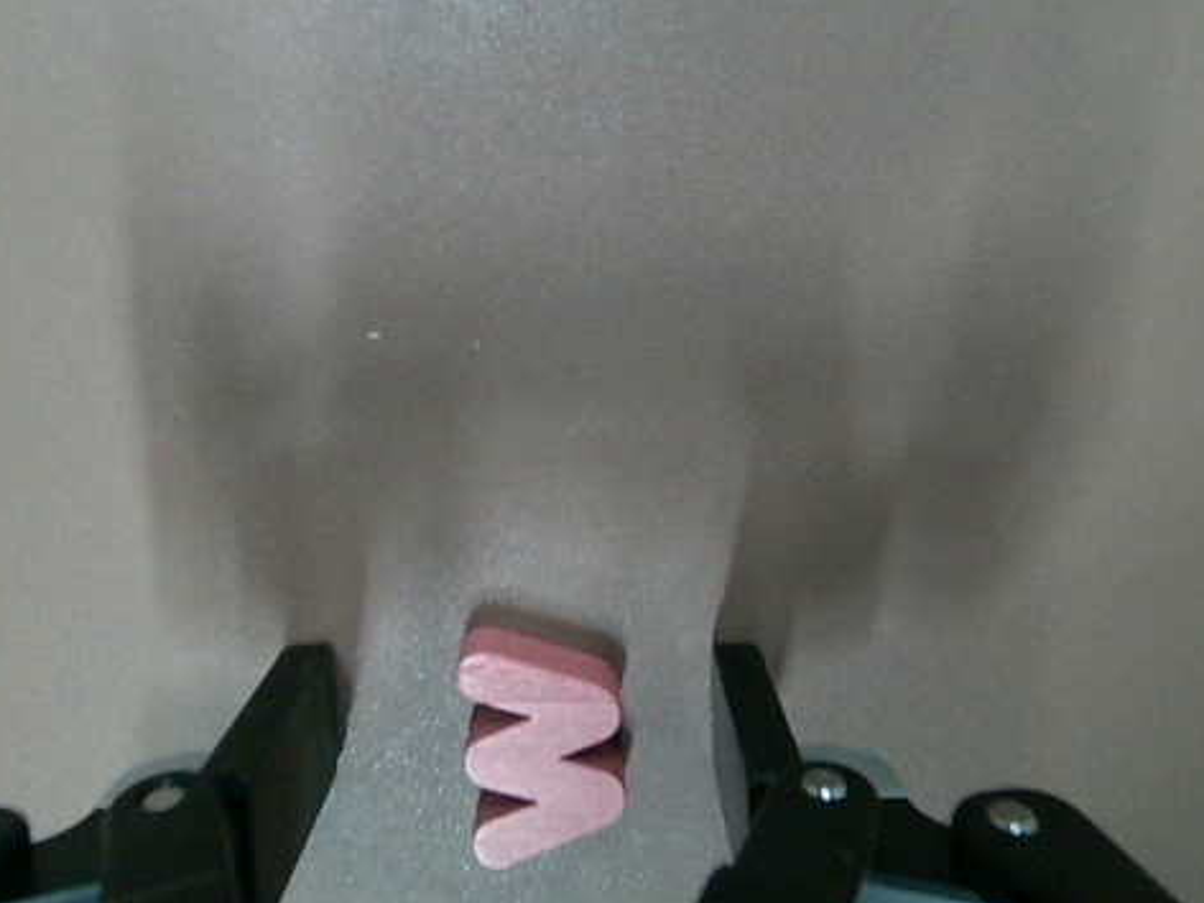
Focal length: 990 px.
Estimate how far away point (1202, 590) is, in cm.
15.1
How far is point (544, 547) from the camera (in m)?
0.150
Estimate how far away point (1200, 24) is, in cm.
13.7
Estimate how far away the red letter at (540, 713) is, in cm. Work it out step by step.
Physical size ≈ 3.3 cm
Endpoints: (535, 634), (551, 848)
Size in pixels = √((551 − 535)² + (848 − 634)²) = 215 px
Distance = focal length × physical size ÷ size in pixels = 990 × 3.3 ÷ 215 = 15.2 cm
